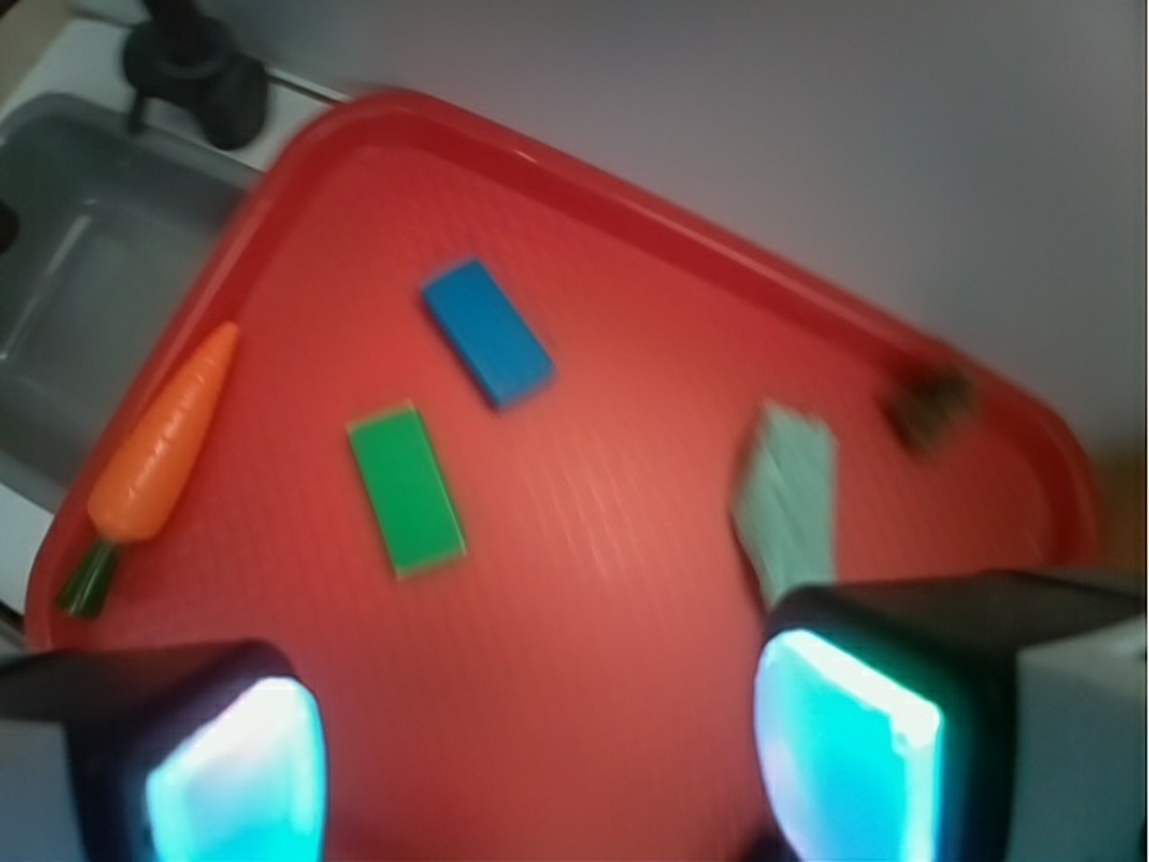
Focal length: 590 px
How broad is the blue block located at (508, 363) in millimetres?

30 mm

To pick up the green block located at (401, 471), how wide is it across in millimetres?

29 mm

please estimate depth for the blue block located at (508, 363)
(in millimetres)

246 mm

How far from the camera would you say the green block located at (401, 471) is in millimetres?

235 mm

